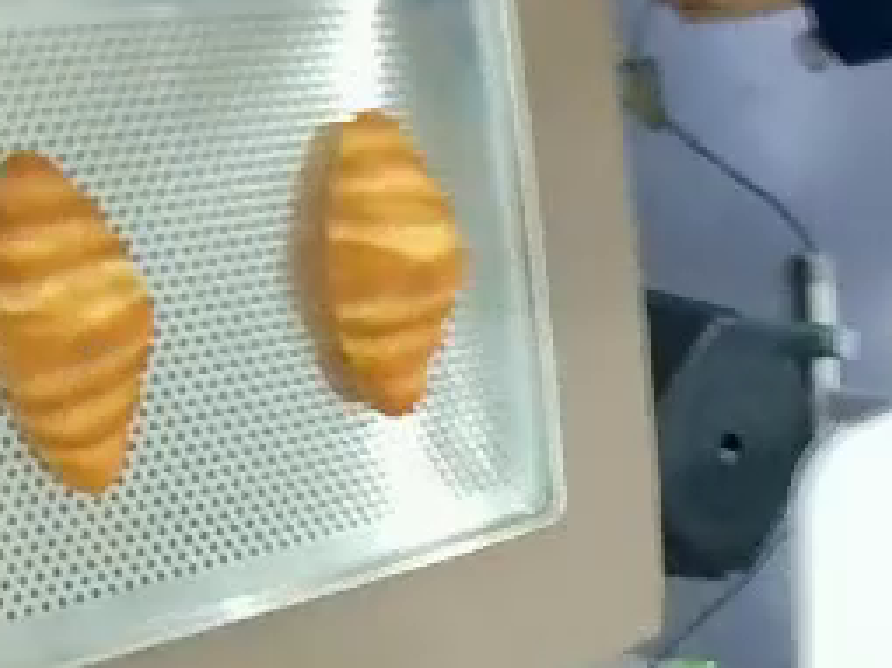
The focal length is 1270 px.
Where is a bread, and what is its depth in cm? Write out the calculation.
Position in the image: (64, 309)
Endpoints: (64, 176), (64, 480)
Span in the image = 480 - 176 = 304 px
True span ≈ 12.9 cm
Depth = focal length · true span / span in the image = 1270 · 12.9 / 304 = 53.9 cm
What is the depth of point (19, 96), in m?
0.539
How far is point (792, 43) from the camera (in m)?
2.065
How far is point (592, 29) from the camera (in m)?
0.692
